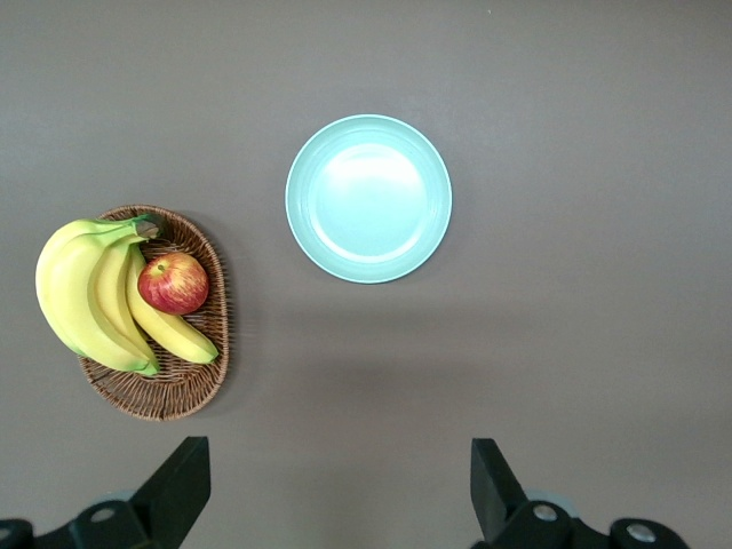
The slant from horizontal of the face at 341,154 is 4°.
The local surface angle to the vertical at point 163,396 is 63°.
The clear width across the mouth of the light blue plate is 184 millimetres.
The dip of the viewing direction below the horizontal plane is 81°.
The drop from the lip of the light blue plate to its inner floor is 16 millimetres.
